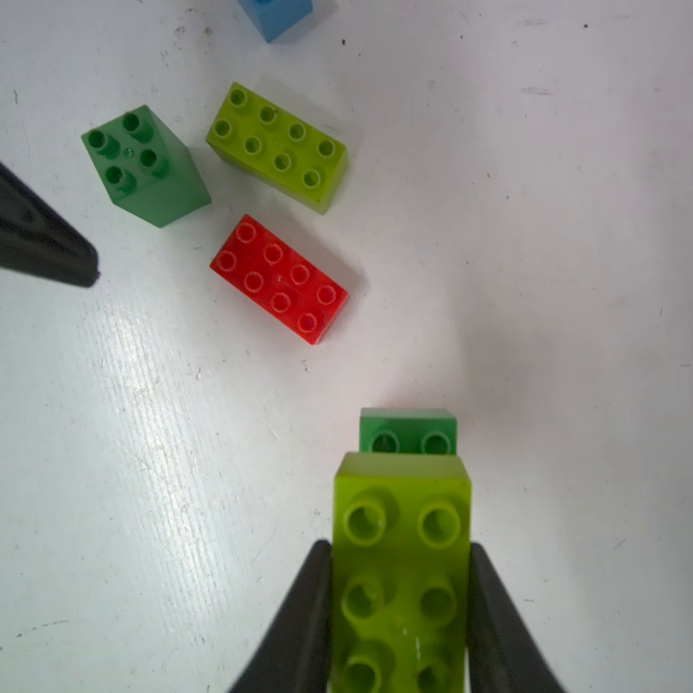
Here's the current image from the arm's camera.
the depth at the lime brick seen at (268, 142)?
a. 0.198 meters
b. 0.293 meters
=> a.
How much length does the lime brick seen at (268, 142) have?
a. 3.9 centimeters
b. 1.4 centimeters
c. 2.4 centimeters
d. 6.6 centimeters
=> d.
